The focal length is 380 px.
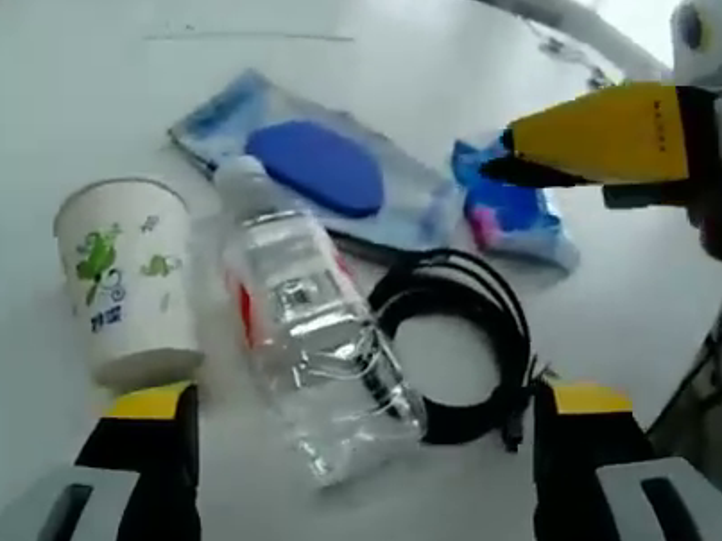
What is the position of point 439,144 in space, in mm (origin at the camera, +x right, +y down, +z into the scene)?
(78, -122, 352)

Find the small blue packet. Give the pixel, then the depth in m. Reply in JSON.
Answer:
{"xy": [516, 215], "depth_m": 0.283}

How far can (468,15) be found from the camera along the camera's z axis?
2.661ft

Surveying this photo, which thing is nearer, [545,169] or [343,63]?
[545,169]

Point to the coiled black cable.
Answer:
(461,343)

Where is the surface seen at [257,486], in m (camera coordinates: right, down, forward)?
(-0.046, 0.100, 0.150)

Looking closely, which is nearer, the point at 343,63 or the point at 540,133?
the point at 540,133

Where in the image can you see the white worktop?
(15, 108)

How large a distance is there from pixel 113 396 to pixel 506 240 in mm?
272

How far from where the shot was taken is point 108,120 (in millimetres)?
250

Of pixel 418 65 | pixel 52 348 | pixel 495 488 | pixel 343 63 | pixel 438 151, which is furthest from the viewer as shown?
pixel 418 65

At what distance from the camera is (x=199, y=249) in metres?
0.21

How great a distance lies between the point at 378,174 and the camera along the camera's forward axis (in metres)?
0.28

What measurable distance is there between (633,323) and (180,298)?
35.3 cm

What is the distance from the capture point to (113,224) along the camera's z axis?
13.4 cm

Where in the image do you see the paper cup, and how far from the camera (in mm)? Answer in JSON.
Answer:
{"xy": [128, 278], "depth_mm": 129}

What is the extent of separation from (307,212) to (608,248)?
1.063 feet

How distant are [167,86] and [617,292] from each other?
0.47 metres

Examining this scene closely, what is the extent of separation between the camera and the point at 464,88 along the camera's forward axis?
1.517ft

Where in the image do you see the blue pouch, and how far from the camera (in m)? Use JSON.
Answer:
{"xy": [309, 165], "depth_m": 0.262}

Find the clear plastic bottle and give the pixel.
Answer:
(309, 332)

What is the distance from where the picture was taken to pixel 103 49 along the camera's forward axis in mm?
312

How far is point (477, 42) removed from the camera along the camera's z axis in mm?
648
